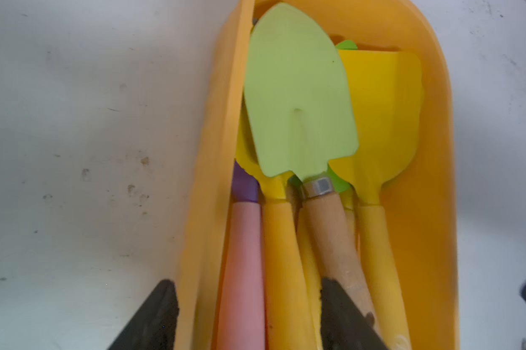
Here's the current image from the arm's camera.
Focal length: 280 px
gripper pushed 8 centimeters where it points... still short of the yellow shovel at (384,76)? Return a boolean.

true

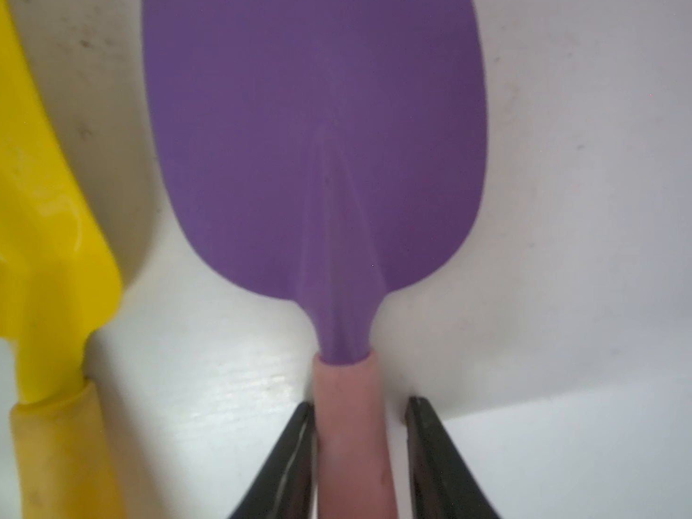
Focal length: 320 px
gripper pushed 3 centimeters where it points... still short of the purple plastic toy shovel at (315,61)? Return a boolean.

false

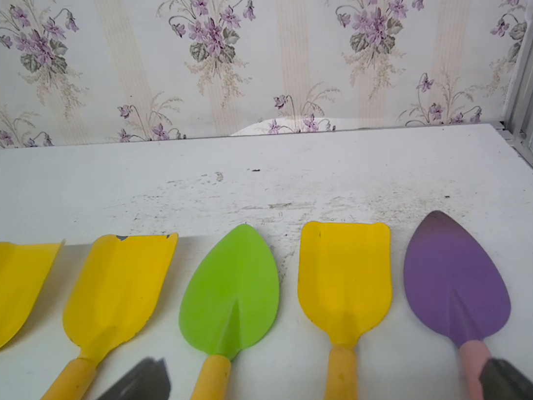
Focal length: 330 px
gripper pushed 8 centimeters where it points... still short of the yellow shovel at (116,292)? Return a boolean.

true

